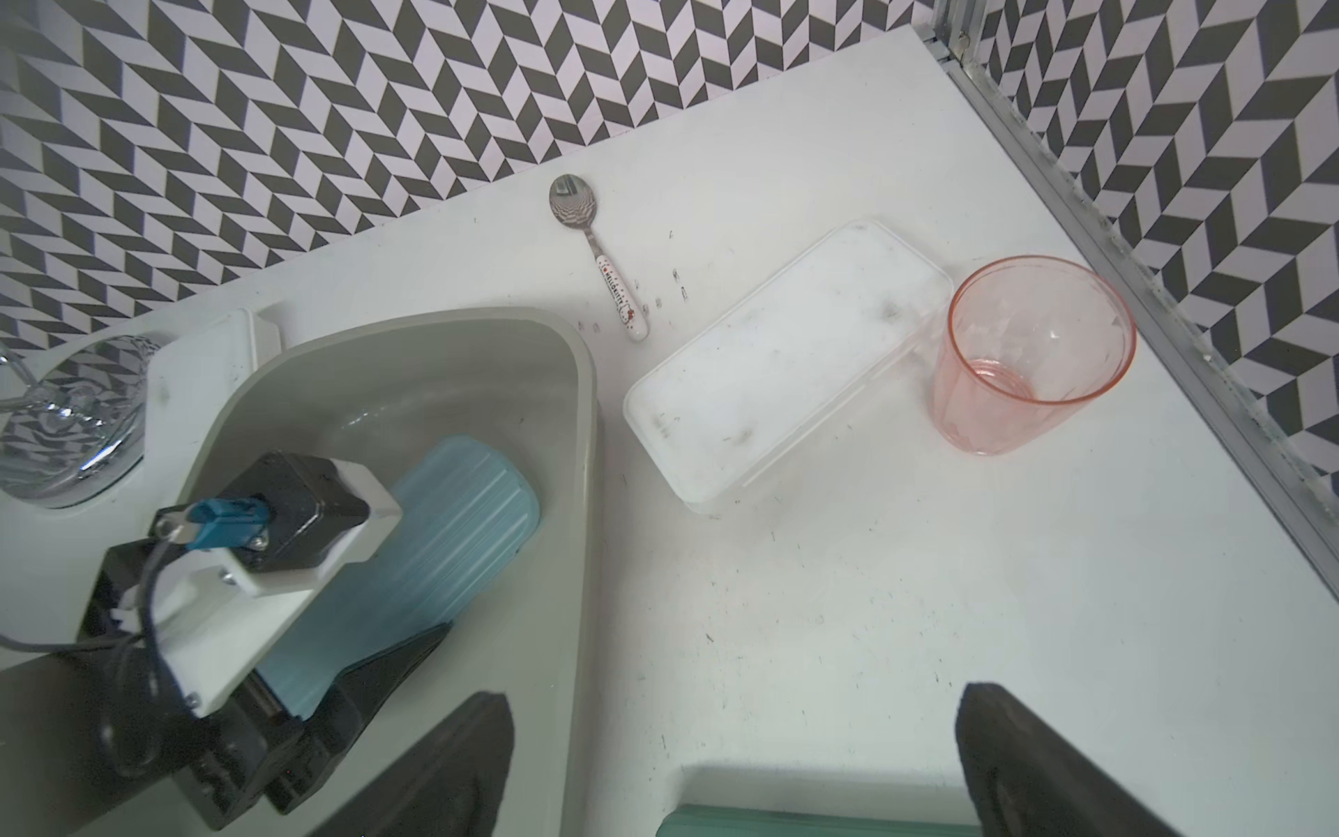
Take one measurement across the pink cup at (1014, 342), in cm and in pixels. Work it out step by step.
Physical span ≈ 7.4 cm
Endpoints: (969, 277), (1067, 418)
Apparent span = √((1067 - 969)² + (418 - 277)²) = 172 px
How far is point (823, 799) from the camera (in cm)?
22.0
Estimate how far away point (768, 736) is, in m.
0.23
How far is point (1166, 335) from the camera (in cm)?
32.0
